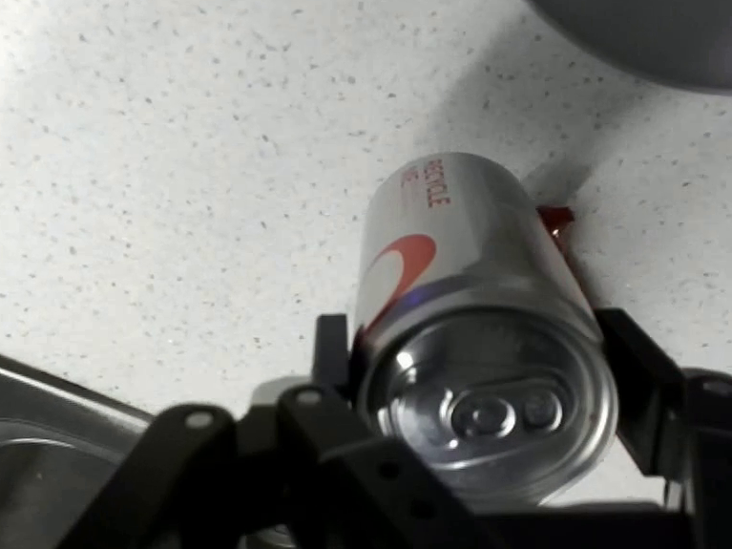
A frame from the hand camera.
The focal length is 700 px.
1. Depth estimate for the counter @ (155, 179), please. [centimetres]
~28.6 centimetres
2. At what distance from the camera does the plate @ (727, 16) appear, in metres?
~0.251 metres
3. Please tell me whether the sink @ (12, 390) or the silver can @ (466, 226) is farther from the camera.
the sink
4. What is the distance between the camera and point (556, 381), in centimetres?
~14.2 centimetres
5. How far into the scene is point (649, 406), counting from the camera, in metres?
~0.138 metres
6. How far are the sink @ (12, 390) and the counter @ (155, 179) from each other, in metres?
~0.148 metres
